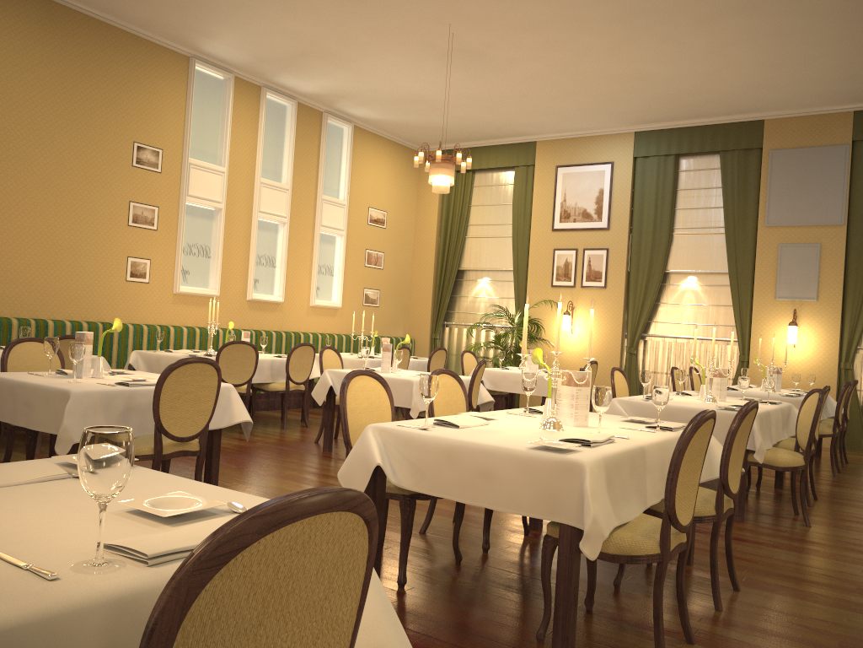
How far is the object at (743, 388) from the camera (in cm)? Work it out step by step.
Endpoints: (743, 375), (743, 404)
Real size ≈ 22.5 cm
Size in pixels = 404 - 375 = 29 px
Focal length ≈ 750 px
Depth = focal length · real size / size in pixels = 750 · 22.5 / 29 = 581.9 cm
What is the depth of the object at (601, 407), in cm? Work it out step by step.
Endpoints: (598, 385), (598, 433)
Real size ≈ 20.9 cm
Size in pixels = 433 - 385 = 48 px
Depth = focal length · real size / size in pixels = 750 · 20.9 / 48 = 326.6 cm
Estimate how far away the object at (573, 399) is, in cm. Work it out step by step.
Endpoints: (574, 370), (572, 426)
Real size ≈ 27.9 cm
Size in pixels = √((574 - 572)² + (426 - 370)²) = 56 px
Depth = focal length · real size / size in pixels = 750 · 27.9 / 56 = 373.7 cm
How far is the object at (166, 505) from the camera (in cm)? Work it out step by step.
Endpoints: (119, 502), (225, 504)
Real size ≈ 22.6 cm
Size in pixels = √((225 - 119)² + (504 - 502)²) = 106 px
Depth = focal length · real size / size in pixels = 750 · 22.6 / 106 = 159.9 cm
